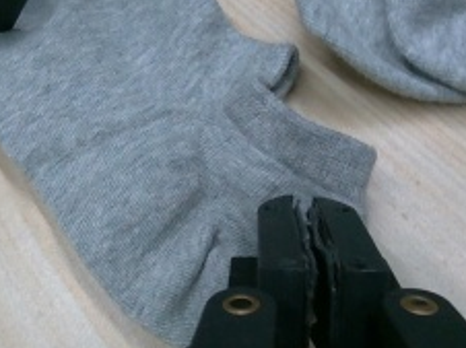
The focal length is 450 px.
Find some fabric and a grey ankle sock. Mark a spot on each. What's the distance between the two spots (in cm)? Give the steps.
Fabric: at (458, 29), depth ≈ 12.8 cm
Grey ankle sock: at (122, 93), depth ≈ 12.2 cm
Gap in the image plane ≈ 9.6 cm
Depth gap = 12.8 - 12.2 = 0.6 cm
Distance = sqrt(gap in the image plane^2 + depth gap^2) = sqrt(9.6^2 + 0.6^2) = 9.6 cm
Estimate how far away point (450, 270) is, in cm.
11.2
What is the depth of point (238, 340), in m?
0.06
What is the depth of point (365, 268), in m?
0.07
